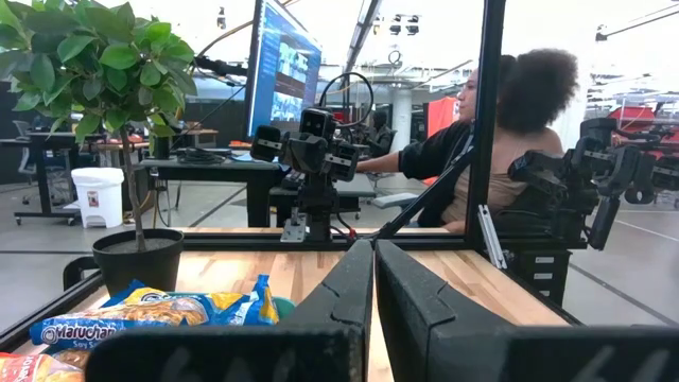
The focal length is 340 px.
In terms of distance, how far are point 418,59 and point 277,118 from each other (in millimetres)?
4125

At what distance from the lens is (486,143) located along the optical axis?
779 millimetres

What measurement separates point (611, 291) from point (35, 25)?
3.285 meters

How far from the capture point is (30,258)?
2.711 m

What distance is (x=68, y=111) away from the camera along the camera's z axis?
400mm

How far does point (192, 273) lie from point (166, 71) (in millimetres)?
370

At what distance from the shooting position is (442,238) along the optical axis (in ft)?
2.787

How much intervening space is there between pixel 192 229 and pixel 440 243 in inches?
24.68

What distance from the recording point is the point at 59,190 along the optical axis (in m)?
3.999

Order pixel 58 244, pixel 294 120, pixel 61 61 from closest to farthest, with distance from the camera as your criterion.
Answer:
pixel 61 61, pixel 294 120, pixel 58 244

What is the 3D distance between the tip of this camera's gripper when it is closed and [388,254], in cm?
1.7

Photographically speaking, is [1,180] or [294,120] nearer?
[294,120]

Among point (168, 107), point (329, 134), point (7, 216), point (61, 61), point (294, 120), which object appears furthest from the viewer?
point (7, 216)

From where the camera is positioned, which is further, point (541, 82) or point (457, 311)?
point (541, 82)

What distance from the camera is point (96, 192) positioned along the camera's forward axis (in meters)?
3.477

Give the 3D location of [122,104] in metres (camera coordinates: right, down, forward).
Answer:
(-0.265, -0.108, 0.411)

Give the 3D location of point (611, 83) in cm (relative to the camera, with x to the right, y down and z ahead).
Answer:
(276.0, -113.6, 348.5)

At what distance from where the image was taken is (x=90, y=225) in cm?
353.6

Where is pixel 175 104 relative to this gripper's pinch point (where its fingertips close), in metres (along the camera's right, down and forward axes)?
(-0.229, -0.137, 0.340)

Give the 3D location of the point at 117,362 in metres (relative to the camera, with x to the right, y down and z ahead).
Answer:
(-0.024, 0.018, 0.036)

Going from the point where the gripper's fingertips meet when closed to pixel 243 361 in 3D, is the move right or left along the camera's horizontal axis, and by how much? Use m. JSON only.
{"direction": "left", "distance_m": 0.021}

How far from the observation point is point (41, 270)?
251.9 cm

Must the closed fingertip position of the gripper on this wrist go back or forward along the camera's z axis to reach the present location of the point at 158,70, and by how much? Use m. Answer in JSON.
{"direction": "forward", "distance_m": 0.289}

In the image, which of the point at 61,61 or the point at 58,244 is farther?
the point at 58,244

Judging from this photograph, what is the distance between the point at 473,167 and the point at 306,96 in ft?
3.011

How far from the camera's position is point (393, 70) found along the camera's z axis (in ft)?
15.784

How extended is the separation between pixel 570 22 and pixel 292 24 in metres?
3.588
